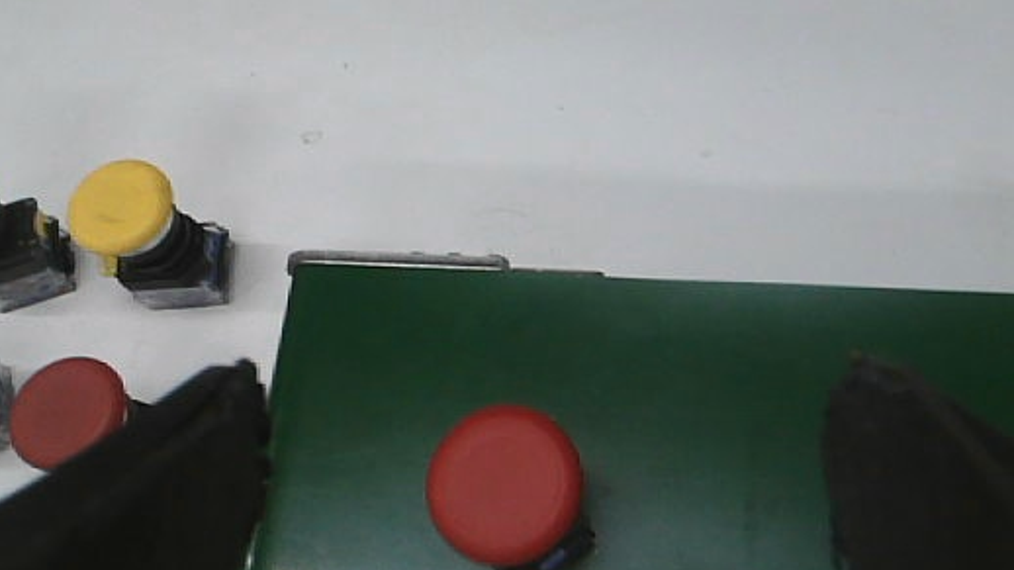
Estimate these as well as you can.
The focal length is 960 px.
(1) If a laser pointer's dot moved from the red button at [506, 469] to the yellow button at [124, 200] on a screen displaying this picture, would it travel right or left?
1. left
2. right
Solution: 1.
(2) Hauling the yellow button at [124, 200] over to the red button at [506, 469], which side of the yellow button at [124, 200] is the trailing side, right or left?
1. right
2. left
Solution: 2.
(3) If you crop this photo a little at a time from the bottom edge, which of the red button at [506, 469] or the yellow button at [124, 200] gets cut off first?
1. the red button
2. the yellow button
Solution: 1.
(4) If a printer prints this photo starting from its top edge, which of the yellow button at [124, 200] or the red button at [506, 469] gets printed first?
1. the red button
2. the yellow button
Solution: 2.
